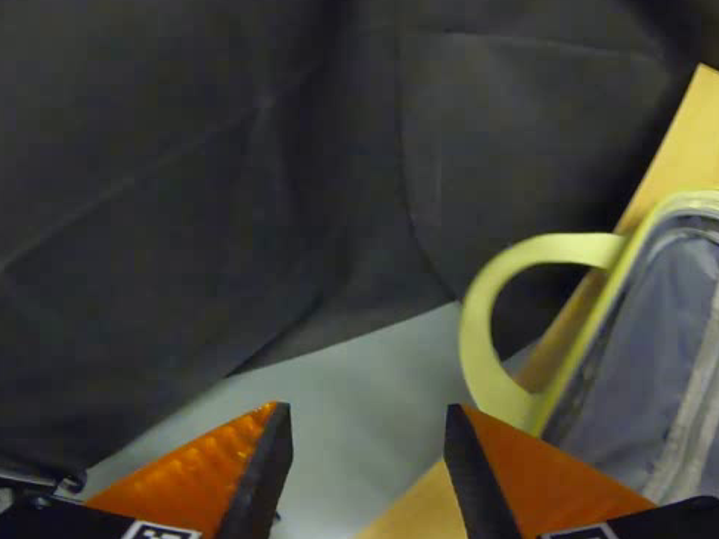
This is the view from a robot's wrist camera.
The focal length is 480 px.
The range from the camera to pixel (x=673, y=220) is 290mm.
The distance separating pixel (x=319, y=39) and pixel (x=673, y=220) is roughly 436mm.
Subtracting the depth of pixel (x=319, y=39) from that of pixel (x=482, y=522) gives -396mm.
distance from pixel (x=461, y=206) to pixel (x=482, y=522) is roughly 699mm
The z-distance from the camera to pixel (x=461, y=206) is 754mm.
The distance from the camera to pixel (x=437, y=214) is 776mm.
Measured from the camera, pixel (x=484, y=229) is 769mm away.
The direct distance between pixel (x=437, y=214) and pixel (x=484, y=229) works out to 85mm.
